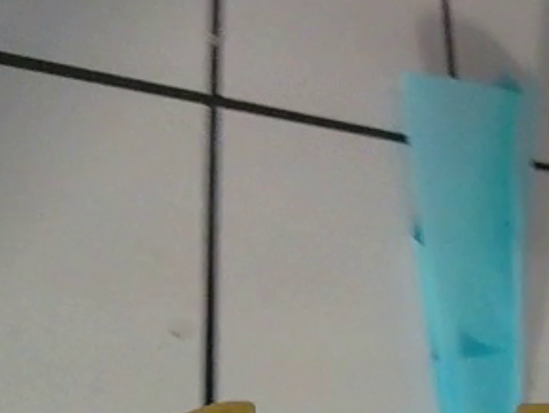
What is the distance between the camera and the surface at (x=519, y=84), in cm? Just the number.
30.5

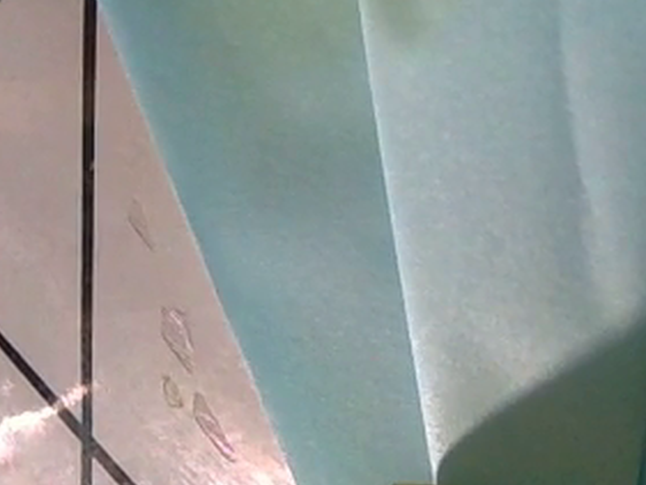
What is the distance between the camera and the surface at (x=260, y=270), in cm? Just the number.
11.1

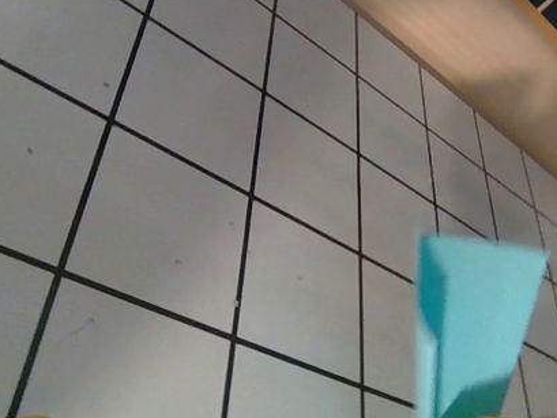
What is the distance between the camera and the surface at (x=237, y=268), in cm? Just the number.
31.5

